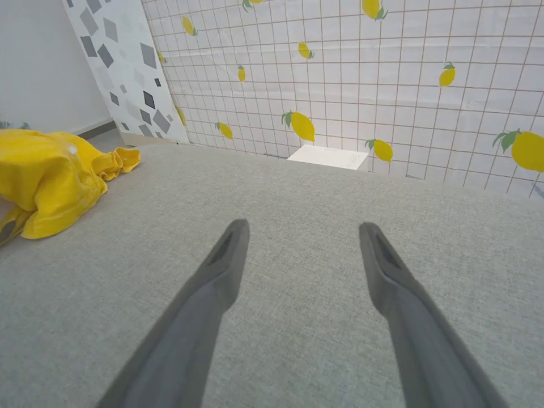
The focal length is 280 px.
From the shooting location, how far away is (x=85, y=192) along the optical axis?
0.283 metres

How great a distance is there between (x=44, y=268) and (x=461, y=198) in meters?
0.351

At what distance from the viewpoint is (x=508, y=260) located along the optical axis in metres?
0.165

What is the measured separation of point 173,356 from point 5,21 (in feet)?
6.619

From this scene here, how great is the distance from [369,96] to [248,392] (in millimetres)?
736

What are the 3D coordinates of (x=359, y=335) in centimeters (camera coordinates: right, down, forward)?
(4.5, 6.8, 13.9)

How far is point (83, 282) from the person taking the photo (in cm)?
20.9

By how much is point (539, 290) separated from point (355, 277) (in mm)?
104

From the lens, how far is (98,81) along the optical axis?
1.360m

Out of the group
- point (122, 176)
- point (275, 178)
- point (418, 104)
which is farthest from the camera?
point (418, 104)

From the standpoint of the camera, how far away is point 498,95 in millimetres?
549

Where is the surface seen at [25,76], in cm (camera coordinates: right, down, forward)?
(-126.9, -65.7, 147.0)

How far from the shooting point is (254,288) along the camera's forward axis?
178mm

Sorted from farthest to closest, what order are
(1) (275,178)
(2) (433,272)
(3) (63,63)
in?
(3) (63,63), (1) (275,178), (2) (433,272)

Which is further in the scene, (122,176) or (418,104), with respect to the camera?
(418,104)

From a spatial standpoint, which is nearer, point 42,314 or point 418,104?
point 42,314

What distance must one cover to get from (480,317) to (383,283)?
104 mm

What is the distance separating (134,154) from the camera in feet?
1.272

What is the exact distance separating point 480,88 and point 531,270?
1.904 ft

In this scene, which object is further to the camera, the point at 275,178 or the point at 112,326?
the point at 275,178

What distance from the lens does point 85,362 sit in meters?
0.157

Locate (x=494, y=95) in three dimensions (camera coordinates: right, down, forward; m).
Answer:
(0.481, -0.235, 0.552)

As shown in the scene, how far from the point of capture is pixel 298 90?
2.665 feet
